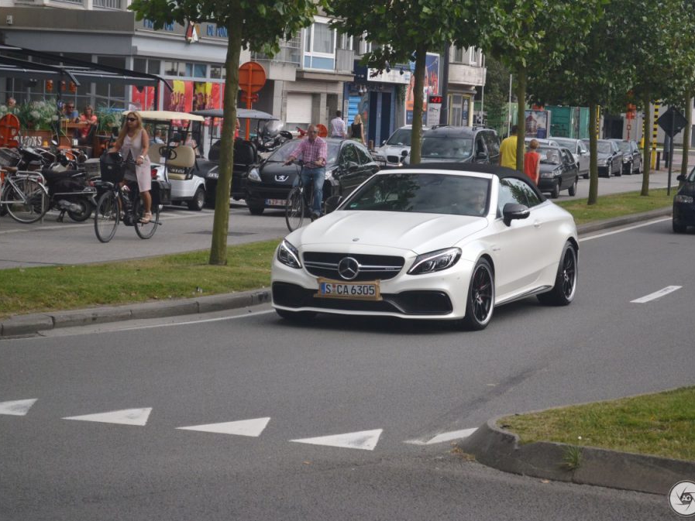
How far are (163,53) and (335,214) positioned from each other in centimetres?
3073

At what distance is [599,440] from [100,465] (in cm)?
255

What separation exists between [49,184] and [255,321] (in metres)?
9.96

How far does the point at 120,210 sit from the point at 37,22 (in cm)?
2279

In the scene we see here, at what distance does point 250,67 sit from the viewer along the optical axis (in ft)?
95.7

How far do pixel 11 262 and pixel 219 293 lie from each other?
10.3ft

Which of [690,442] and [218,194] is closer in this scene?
[690,442]

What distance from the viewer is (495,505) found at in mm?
5965

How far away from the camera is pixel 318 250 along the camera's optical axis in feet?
37.3

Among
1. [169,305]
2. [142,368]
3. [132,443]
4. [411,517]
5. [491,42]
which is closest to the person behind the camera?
[411,517]

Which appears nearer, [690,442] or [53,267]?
[690,442]

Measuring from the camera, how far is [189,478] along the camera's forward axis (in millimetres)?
6334

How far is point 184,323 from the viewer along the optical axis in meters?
11.9

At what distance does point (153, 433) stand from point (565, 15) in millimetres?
19343

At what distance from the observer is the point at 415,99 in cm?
2135

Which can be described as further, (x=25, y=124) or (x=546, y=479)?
(x=25, y=124)

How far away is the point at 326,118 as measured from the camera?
60767 mm

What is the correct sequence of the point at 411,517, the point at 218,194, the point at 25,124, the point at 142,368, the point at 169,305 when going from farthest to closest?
1. the point at 25,124
2. the point at 218,194
3. the point at 169,305
4. the point at 142,368
5. the point at 411,517

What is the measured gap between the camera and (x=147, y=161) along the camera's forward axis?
19.2 m

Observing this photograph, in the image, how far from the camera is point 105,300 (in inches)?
484

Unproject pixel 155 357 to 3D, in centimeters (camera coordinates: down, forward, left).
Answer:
(75, 996, 148)

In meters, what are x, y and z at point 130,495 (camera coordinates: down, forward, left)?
(1.09, 6.01, 1.01)

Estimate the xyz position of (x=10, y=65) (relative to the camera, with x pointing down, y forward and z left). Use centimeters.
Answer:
(-359, 2372, 619)
